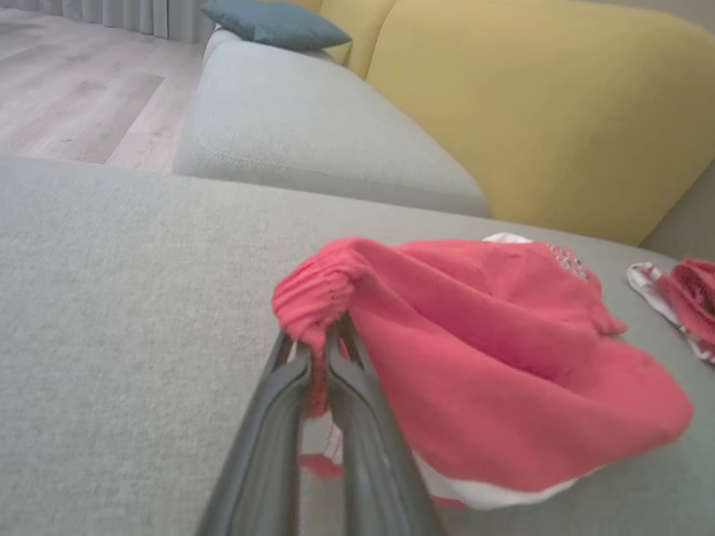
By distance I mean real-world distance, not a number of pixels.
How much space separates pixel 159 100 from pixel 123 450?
1901 mm

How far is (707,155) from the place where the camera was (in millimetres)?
668

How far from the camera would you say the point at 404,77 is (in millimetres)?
1179

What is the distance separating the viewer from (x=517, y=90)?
74.0cm

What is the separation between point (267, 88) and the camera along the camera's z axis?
75.9 centimetres

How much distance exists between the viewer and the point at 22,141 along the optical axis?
0.993m

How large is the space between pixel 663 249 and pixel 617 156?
0.275m

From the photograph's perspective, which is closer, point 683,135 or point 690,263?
point 690,263

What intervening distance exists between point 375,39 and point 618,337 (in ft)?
4.993

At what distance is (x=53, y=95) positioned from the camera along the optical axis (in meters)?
1.329

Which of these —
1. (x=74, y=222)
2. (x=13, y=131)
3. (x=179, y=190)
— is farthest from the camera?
(x=13, y=131)

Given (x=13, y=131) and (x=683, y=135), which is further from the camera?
(x=13, y=131)

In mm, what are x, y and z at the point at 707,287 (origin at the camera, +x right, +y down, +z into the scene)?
(315, 18, 348)

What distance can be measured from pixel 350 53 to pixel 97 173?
162.4 centimetres

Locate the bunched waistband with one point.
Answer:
(316,293)

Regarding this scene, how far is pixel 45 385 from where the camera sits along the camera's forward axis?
14.7 centimetres

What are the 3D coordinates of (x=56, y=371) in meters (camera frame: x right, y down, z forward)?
(-0.143, 0.049, 0.153)

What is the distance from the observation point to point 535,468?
0.131m
